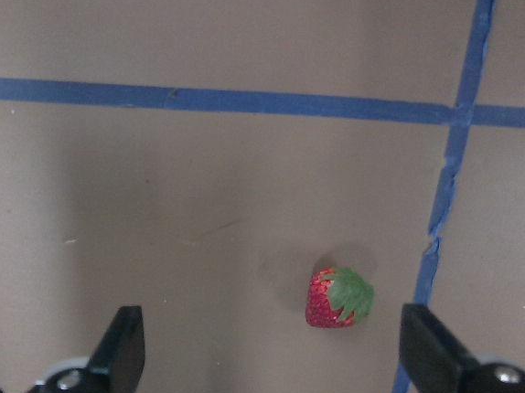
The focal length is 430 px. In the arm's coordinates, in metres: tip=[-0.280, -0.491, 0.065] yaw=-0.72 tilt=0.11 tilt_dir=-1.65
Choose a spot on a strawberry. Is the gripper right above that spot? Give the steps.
Strawberry: at (338, 295)
Spot straight below the gripper: (256, 250)
Error right in the image ≈ 0.037 m
Error up in the image ≈ -0.014 m
Image right, in the arm's axes = (cos(yaw), sin(yaw)) = (cos(-0.72), sin(-0.72)) = (0.752, -0.659)
Image up, in the arm's axes = (-sin(yaw), cos(yaw)) = (0.659, 0.752)
Move = error right · image right + error up · image up = 0.037 · (0.752, -0.659) + (-0.014) · (0.659, 0.752) = (0.019, -0.035) m
Target = tip + move = (-0.280, -0.491) + (0.019, -0.035) = (-0.261, -0.526) m
Distance to move = √(0.019² + (-0.035)²) = 0.040 m
Lined up (within 0.02 m)? 0.040 ≥ 0.02, so no
